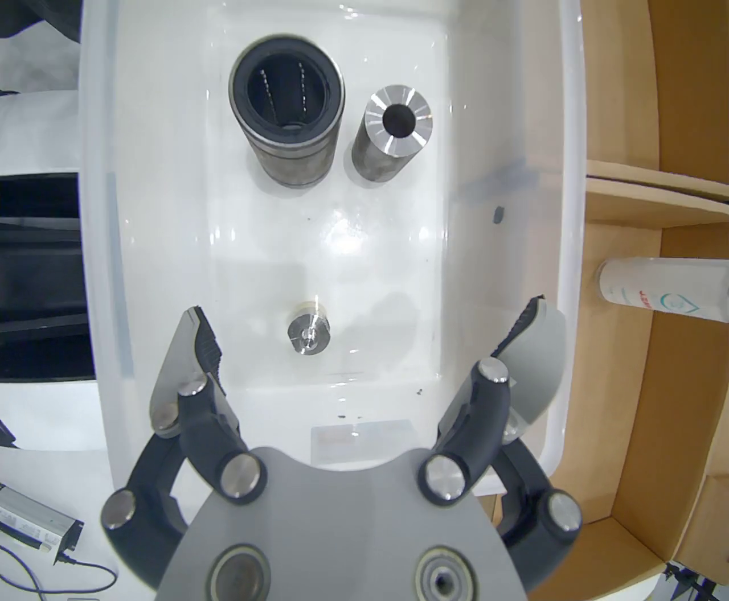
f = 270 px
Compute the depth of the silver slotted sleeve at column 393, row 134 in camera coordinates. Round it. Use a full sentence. The estimated depth of the silver slotted sleeve at column 393, row 134 from the camera is 6 inches.
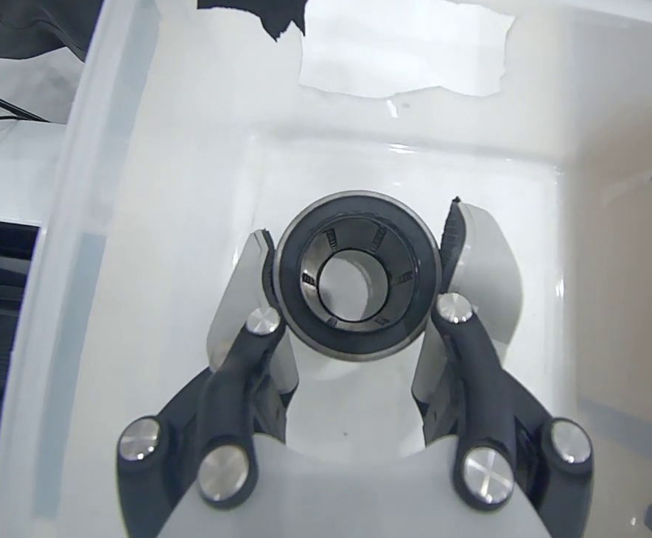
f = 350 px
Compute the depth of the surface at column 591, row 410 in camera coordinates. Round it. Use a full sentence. The estimated depth of the surface at column 591, row 410 from the camera is 6 inches.
